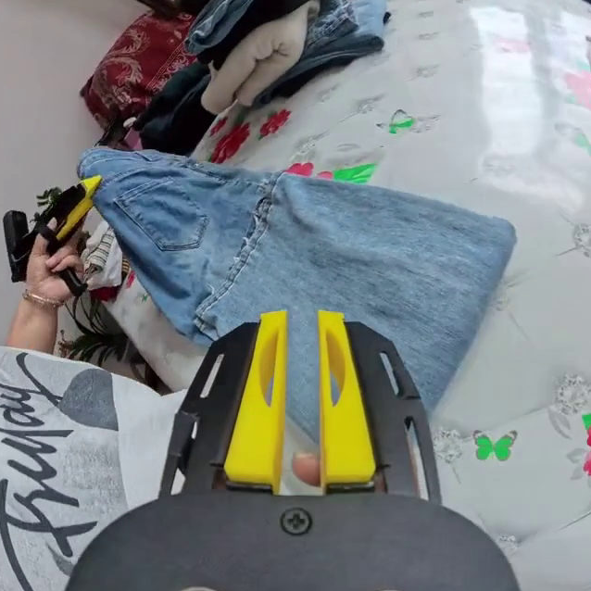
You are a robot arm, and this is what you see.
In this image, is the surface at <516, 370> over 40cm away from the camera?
no
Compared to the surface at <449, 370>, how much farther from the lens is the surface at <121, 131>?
94.6cm
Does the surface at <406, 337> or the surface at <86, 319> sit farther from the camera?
the surface at <86, 319>
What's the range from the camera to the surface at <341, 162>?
37.6cm
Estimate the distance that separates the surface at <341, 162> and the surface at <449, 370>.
32.7cm
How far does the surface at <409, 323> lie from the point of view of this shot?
24.1cm
